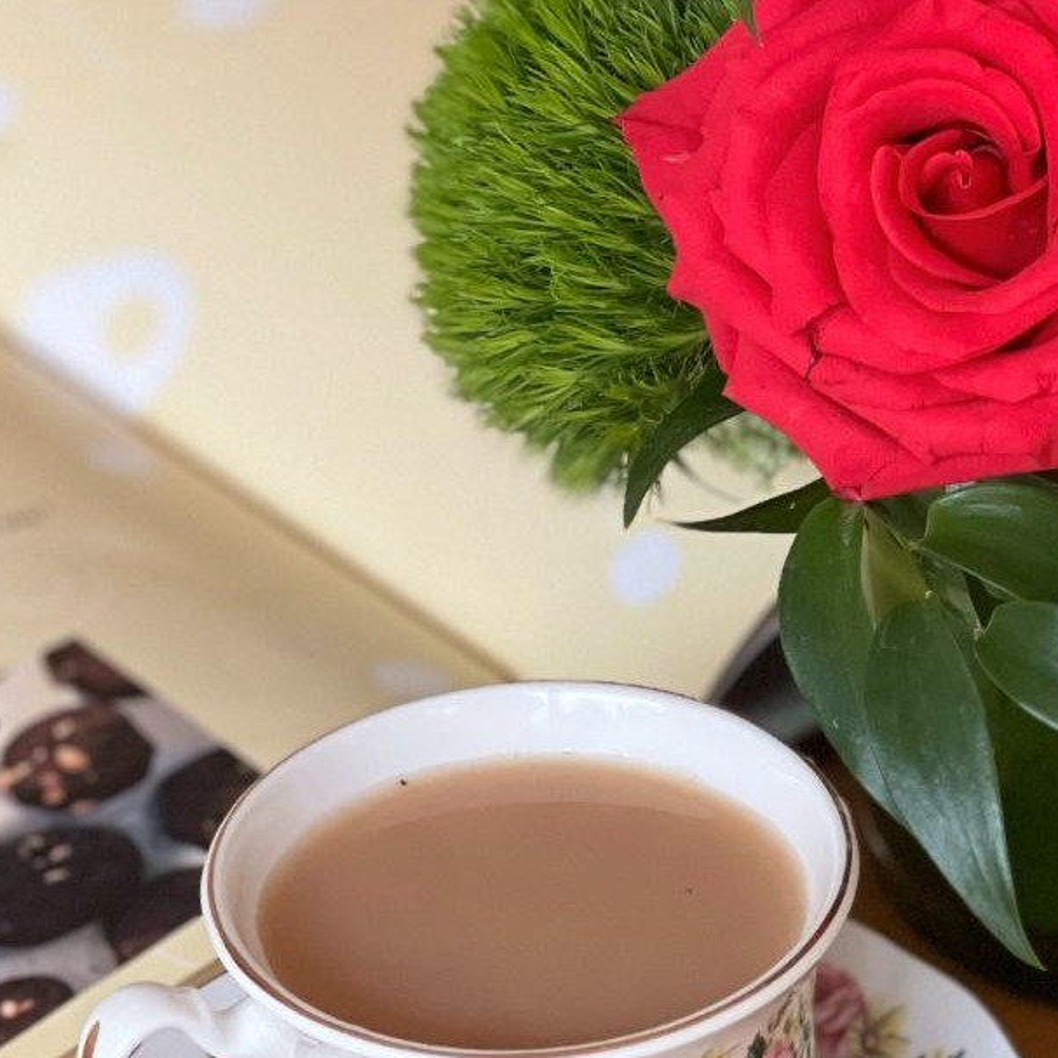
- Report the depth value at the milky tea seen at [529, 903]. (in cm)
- I'd say 48.2 centimeters.
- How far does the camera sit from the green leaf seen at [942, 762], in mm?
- Around 455 millimeters.
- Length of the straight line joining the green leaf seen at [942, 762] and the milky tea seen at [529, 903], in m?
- That's roughly 0.070 meters.
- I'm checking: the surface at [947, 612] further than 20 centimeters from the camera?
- Yep.
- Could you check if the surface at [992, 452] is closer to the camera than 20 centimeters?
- Nope.
